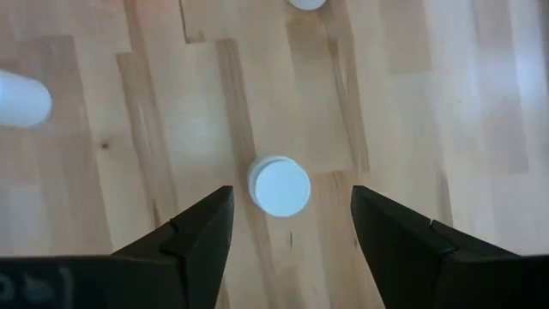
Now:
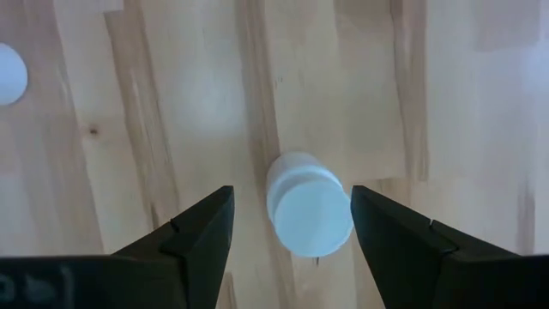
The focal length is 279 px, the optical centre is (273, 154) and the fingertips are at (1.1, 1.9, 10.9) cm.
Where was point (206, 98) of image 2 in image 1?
[197, 117]
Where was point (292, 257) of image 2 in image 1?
[270, 241]
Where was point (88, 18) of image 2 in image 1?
[104, 58]
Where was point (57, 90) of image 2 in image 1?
[75, 113]
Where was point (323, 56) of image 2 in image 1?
[285, 85]
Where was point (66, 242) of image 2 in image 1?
[78, 235]
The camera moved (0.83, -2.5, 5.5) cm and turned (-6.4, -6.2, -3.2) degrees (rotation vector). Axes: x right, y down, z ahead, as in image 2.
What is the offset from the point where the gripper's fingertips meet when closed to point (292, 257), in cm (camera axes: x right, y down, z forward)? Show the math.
In image 1: (270, 241)
Lens distortion: small
With the camera's turn undone = (270, 241) rotated by (6.4, 6.2, 3.2) degrees = (296, 209)
Disparity in y = 209 - 257 = -48 px
Pixels from centre = 209 - 154 = 55 px
Depth = (focal length * move down - pixels from centre * move ahead) / disparity = (279 * (-2.5) - 55 * 5.5) / (-48) = (-697.5 - 302.5) / (-48) = -1000 / (-48) = 20.8 cm
Right of the camera = (x - centre x) * depth / focal length = (292 - 273) * 20.8 / 279 = 1.4 cm
Down from the camera = (y - centre y) * depth / focal length = (257 - 154) * 20.8 / 279 = 7.7 cm
From the fingertips = (right, down, depth) - fingertips = (1.4, 7.7, 20.8) - (1.1, 1.9, 10.9) = (0.3, 5.8, 9.9) cm
Would closing now pinch that exact spot? no
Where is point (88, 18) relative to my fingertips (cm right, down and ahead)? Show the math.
In image 1: (104, 58)
Lens distortion: small
With the camera's turn undone = (104, 58) rotated by (6.4, 6.2, 3.2) degrees = (142, 20)
Disparity in x = 142 - 88 = 54 px
Pixels from centre = 142 - 273 = -131 px
Depth = (focal length * move right - pixels from centre * move ahead) / disparity = (279 * 0.83 - (-131) * 5.5) / 54 = (231.57 - (-720.5)) / 54 = 952.07 / 54 = 17.6 cm
Right of the camera ~ -11.8 cm
Down from the camera ~ -8.7 cm
From the fingertips = (right, down, depth) - fingertips = (-11.8, -8.7, 17.6) - (1.1, 1.9, 10.9) = (-12.9, -10.6, 6.7) cm
Would closing now pinch that exact spot? no
